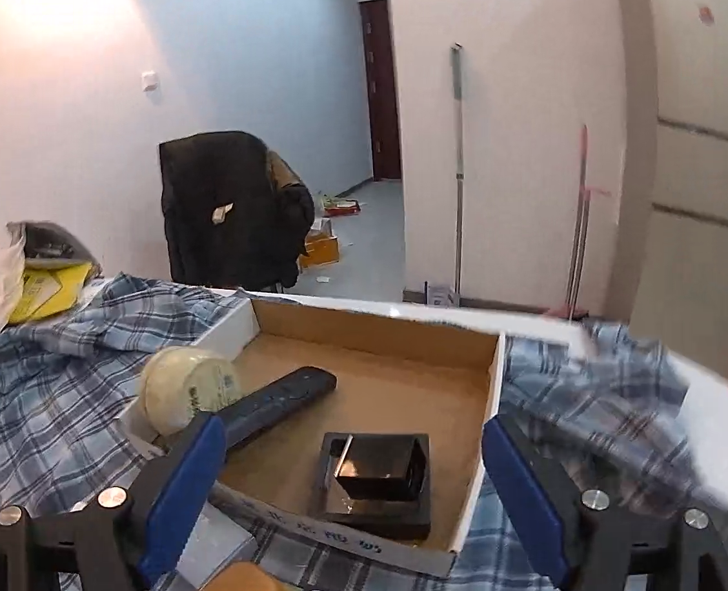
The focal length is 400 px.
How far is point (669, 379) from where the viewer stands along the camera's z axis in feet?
0.77

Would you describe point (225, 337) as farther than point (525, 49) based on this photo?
No

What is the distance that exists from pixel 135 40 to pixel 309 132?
1854 millimetres

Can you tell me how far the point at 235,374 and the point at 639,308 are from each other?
123.3cm

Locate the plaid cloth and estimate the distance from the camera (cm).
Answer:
(29,410), 29.1 cm

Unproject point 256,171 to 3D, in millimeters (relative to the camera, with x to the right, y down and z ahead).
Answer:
(-413, -482, 1449)

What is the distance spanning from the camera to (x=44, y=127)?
1181mm

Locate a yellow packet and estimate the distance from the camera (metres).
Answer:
(48, 288), 0.478 metres

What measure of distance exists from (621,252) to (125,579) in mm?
1609

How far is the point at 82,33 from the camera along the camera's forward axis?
1.20 m

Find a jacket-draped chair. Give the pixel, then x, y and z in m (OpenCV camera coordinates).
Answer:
(229, 204), at (-0.522, -0.360, 1.461)

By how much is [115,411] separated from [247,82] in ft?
8.84

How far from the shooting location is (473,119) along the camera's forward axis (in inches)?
56.74

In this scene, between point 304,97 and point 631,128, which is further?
point 304,97

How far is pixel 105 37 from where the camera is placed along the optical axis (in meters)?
1.32

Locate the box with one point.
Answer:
[490, 397]

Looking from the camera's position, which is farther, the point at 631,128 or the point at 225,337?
the point at 631,128

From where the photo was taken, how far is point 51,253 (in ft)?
1.79

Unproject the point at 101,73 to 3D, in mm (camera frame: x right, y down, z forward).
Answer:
(-1248, -1096, 1380)

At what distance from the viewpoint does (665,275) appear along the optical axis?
0.95 m

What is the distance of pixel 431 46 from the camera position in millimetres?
1368
